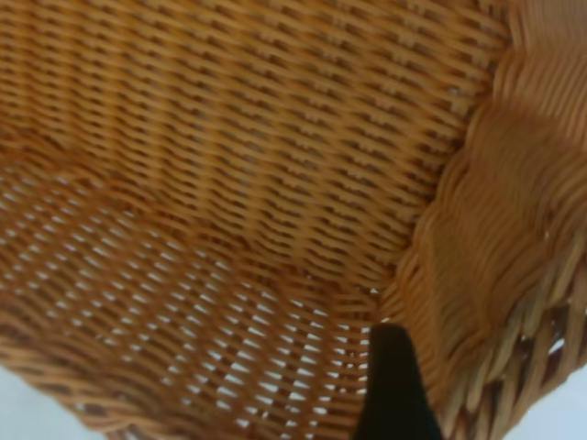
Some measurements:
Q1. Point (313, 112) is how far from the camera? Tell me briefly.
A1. The depth is 20.2 centimeters.

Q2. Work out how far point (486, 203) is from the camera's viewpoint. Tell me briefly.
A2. 15.9 centimeters, roughly.

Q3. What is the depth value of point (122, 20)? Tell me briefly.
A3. That's 21.5 centimeters.

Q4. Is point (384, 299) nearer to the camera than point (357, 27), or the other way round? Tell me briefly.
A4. Should be point (357, 27).

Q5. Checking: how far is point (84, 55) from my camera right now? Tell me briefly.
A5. About 22.7 centimeters.

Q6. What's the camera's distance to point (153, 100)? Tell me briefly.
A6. Close to 22.5 centimeters.

